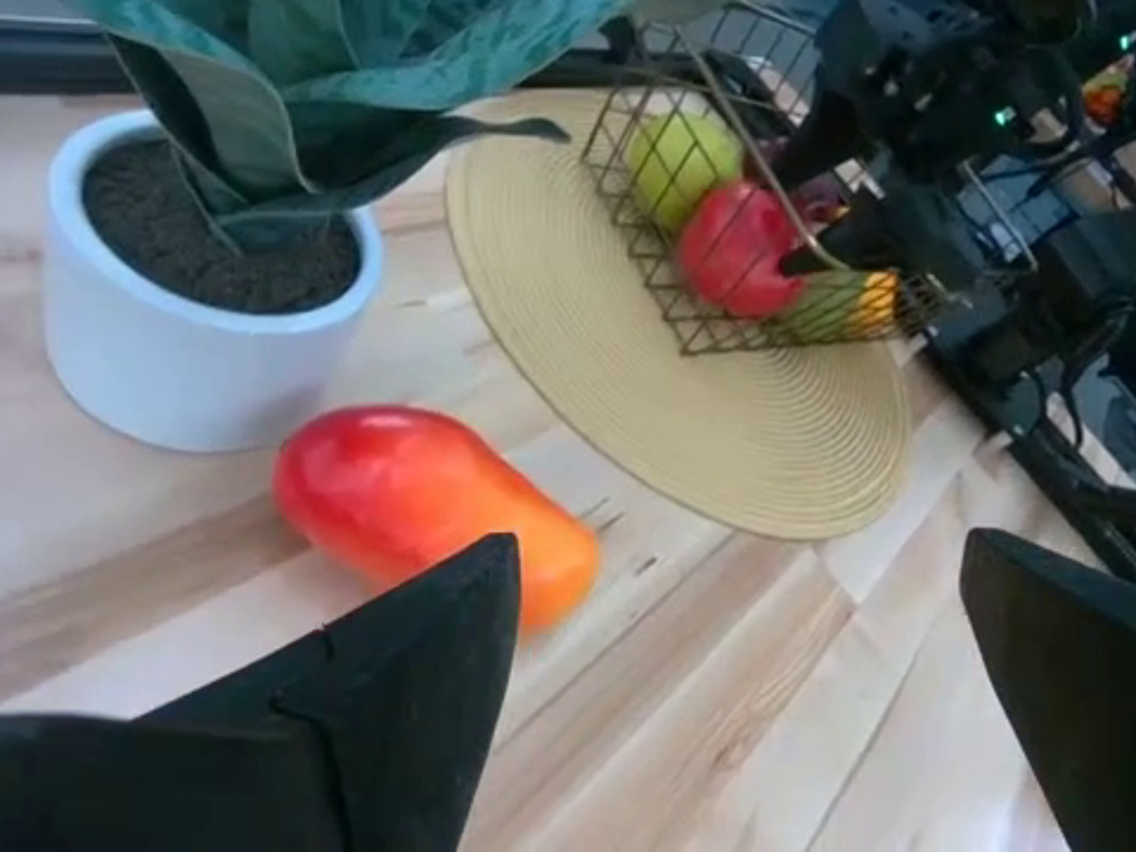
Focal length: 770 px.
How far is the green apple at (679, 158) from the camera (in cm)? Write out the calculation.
Real size ≈ 7.2 cm
Edge pixels: (635, 198), (719, 122)
Apparent size = √((719 - 635)² + (198 - 122)²) = 113 px
Distance from the camera = focal length · real size / apparent size = 770 · 7.2 / 113 = 49.1 cm
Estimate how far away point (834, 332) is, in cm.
57.0
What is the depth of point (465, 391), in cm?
35.9
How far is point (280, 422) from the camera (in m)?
0.283
